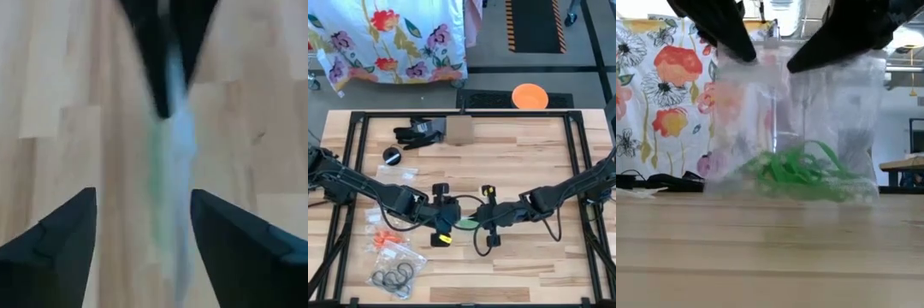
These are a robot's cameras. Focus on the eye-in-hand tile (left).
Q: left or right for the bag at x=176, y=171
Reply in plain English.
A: Horizontally, the bag at x=176, y=171 is offset from the gripper to the right.
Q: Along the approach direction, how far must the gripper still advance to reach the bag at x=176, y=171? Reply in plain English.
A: To be level with the bag at x=176, y=171, the gripper must still advance 13.6 centimetres.
